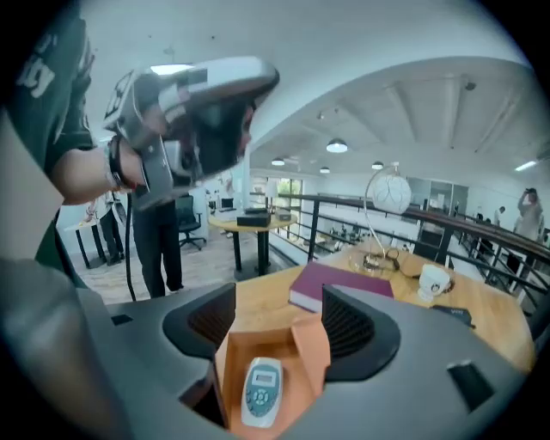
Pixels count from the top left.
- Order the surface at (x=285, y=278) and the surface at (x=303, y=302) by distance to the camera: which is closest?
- the surface at (x=303, y=302)
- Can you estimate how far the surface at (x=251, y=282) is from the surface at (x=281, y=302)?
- 12.6 cm
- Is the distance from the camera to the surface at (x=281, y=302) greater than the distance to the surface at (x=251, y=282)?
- nope
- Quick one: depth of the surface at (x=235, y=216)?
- 112.8 cm
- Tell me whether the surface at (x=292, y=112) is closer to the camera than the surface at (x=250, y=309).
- nope
